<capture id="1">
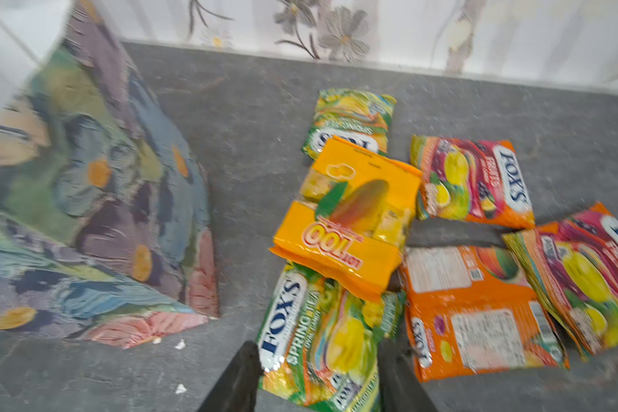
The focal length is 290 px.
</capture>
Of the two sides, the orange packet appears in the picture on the right.
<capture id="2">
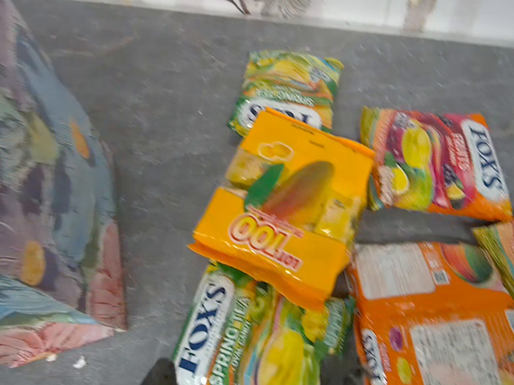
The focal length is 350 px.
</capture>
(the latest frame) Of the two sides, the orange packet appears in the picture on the right.
